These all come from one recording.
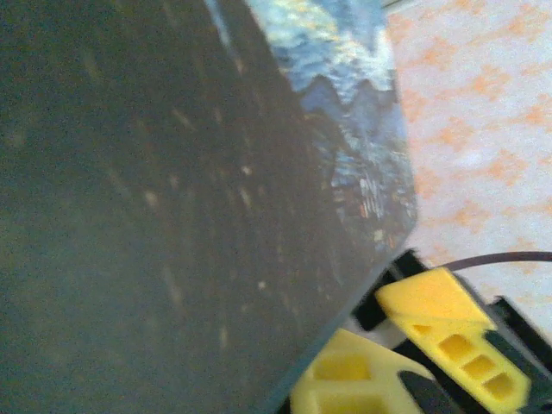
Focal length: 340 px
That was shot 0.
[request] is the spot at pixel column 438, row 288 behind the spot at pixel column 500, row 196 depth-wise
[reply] nope
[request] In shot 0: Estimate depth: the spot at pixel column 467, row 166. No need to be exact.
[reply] approximately 571 millimeters
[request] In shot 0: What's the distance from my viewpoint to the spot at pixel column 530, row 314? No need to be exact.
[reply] approximately 539 millimeters
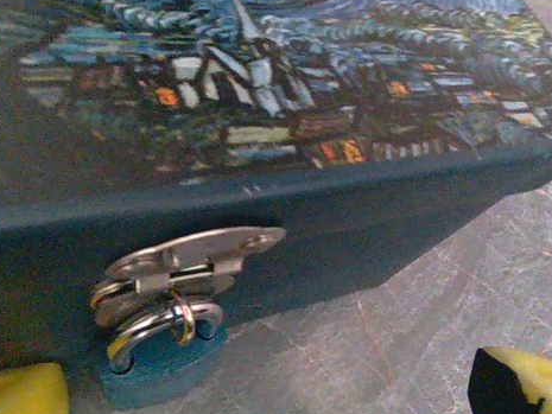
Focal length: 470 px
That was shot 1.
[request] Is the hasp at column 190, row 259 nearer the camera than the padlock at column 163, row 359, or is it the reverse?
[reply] the hasp
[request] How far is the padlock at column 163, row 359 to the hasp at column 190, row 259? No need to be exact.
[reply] approximately 32 millimeters
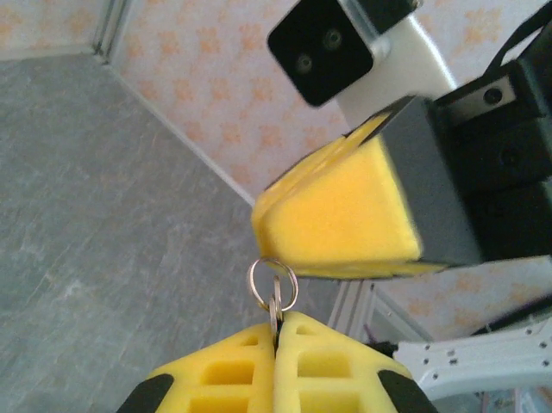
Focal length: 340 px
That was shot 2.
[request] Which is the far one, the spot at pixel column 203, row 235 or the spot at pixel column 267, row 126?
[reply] the spot at pixel column 267, row 126
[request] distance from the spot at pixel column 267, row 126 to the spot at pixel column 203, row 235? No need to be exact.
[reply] approximately 271 millimeters
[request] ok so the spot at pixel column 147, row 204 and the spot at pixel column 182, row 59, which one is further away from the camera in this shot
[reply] the spot at pixel column 182, row 59
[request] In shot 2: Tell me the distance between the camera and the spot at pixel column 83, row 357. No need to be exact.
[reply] approximately 368 millimeters
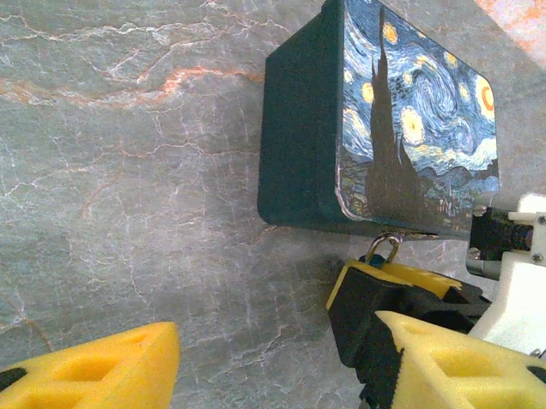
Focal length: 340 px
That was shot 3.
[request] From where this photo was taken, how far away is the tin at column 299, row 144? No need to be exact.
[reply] approximately 188 millimeters
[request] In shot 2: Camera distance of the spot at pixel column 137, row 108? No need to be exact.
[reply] approximately 666 millimeters
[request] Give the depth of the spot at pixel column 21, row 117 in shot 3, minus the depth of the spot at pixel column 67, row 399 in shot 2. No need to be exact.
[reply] -188 millimeters
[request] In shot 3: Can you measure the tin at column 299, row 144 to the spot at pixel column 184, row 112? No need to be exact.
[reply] approximately 70 millimeters
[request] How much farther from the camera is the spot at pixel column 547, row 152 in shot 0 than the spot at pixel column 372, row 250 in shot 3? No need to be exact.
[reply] 280 millimeters
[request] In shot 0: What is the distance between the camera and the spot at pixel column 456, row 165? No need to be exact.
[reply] approximately 578 millimeters
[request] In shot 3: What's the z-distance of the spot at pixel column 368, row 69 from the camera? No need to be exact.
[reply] approximately 180 millimeters
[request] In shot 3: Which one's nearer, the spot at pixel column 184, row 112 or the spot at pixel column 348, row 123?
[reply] the spot at pixel column 348, row 123
